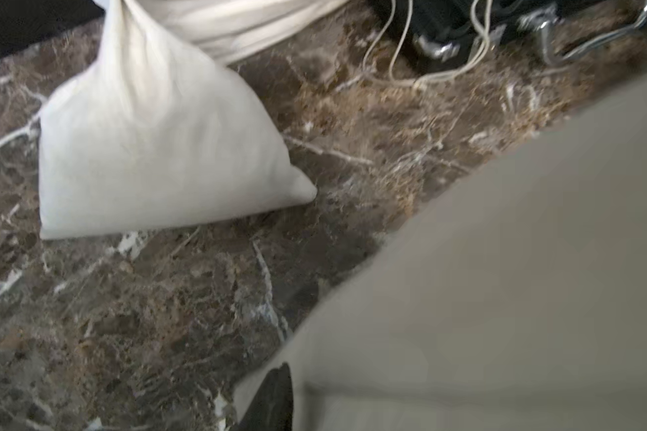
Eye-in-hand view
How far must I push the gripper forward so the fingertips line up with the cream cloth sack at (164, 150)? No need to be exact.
4 inches
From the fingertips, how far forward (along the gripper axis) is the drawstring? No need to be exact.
9 inches
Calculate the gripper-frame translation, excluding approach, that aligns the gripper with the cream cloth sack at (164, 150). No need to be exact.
left by 3 inches, up by 1 inch
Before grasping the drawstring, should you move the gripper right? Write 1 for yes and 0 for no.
1
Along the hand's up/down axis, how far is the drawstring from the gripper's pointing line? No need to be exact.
up by 3 inches
